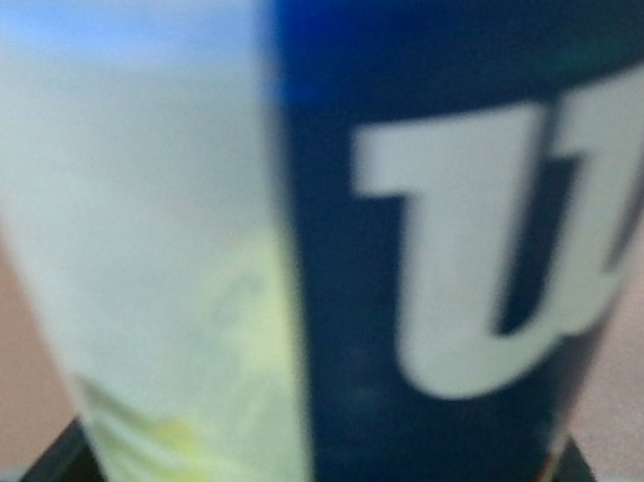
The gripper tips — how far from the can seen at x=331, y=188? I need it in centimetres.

9.0 centimeters

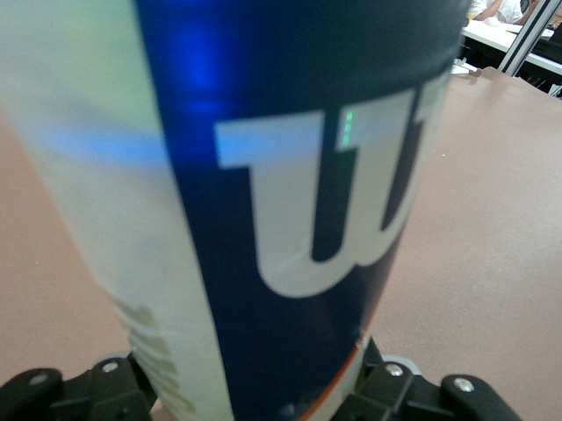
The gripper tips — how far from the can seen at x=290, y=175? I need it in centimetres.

12.3 centimeters

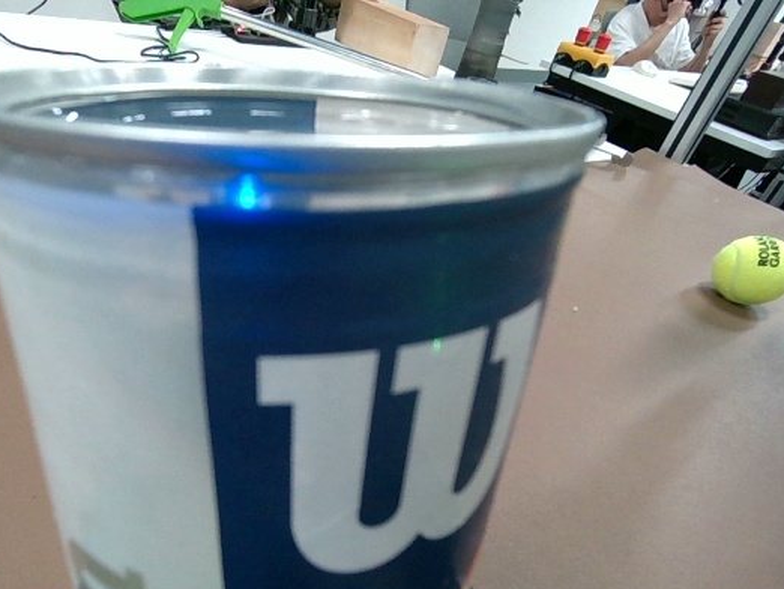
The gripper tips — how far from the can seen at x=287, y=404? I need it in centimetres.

11.3 centimeters

